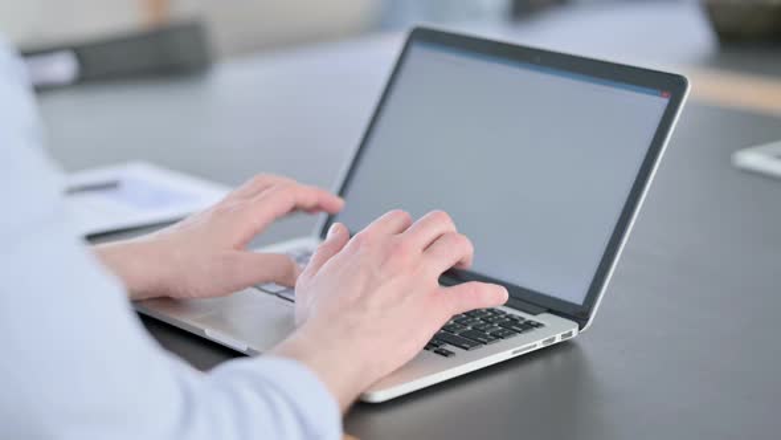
Am I right that the laptop is wider than 0.66 m? Return a boolean.
False
Estimate the distance between the camera and the laptop.
1.67 m.
How much distance lies between the laptop key at (458, 341) and the laptop at (498, 191), point to point?
0.20 m.
